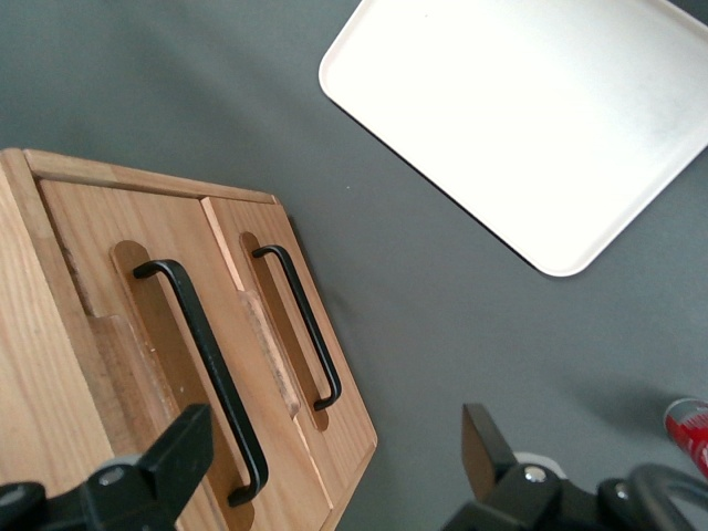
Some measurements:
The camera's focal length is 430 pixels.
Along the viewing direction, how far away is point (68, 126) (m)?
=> 0.638m.
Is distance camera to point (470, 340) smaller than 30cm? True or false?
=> False.
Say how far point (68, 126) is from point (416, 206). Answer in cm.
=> 54.4cm.
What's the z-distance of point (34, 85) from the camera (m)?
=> 0.649m.
